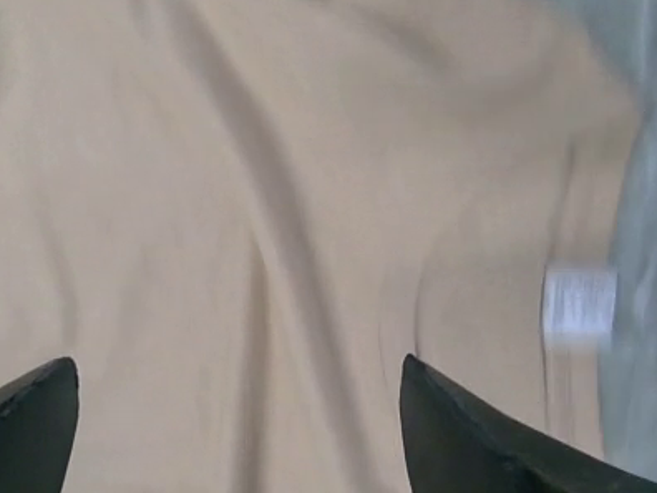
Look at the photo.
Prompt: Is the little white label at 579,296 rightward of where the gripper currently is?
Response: Yes

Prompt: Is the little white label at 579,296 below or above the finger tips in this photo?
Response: Above

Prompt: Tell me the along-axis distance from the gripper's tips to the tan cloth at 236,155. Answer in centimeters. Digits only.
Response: 17.9

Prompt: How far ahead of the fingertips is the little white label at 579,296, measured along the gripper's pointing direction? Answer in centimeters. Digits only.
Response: 11.2

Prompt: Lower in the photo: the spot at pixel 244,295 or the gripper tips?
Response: The gripper tips

